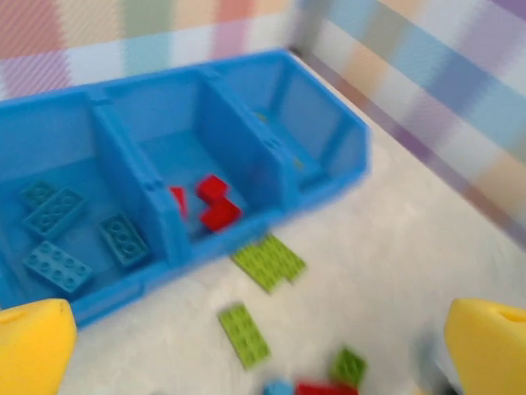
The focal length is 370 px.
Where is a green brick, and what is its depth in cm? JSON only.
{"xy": [241, 331], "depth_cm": 39.8}
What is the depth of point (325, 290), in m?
0.464
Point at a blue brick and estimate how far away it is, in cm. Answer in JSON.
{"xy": [52, 264], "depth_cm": 38.3}
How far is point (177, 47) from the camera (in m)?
0.657
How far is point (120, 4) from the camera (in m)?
0.536
